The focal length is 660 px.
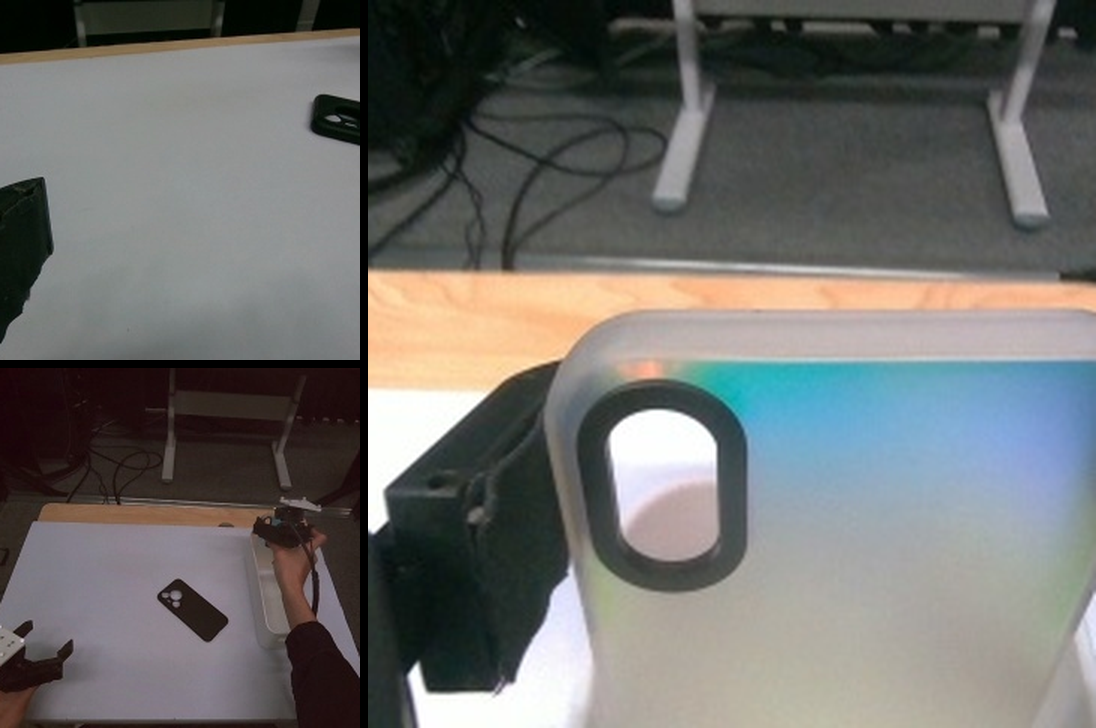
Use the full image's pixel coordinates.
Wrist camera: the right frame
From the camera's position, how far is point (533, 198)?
145.8 cm

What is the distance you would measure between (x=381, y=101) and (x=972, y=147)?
127.3 cm

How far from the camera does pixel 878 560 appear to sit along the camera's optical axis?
76 mm

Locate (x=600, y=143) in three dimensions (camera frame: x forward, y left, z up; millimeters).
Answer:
(1574, 307, 519)

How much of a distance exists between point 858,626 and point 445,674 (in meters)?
0.047

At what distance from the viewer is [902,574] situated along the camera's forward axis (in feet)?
0.254

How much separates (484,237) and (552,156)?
29.2 centimetres

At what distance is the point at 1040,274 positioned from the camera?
124.5 cm

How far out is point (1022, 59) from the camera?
1382mm

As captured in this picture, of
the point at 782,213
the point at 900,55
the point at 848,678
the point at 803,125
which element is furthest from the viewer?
the point at 900,55

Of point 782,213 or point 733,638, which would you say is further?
point 782,213

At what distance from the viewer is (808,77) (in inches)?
68.39

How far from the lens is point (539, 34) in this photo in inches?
72.71

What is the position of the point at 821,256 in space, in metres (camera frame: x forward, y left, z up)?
(1.303, -0.180, 0.214)

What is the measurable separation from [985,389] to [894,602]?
0.100 feet

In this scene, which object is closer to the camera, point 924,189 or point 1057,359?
point 1057,359

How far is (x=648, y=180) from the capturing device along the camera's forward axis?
4.850 ft
